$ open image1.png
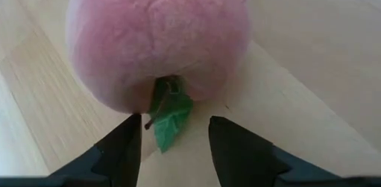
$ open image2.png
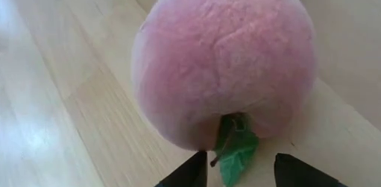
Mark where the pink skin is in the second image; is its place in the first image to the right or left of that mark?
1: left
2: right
1
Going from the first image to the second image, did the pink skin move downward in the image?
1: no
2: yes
2
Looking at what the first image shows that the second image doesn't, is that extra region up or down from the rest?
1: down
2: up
1
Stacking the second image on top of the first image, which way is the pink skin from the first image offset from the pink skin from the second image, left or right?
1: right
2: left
2
